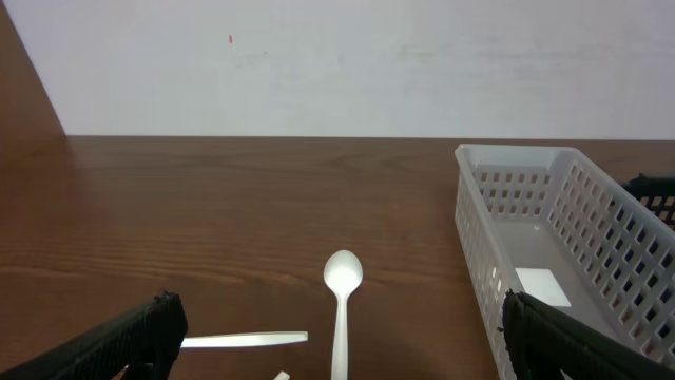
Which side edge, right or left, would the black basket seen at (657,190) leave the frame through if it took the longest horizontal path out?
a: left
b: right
a
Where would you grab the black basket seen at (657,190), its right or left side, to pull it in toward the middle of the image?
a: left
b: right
a
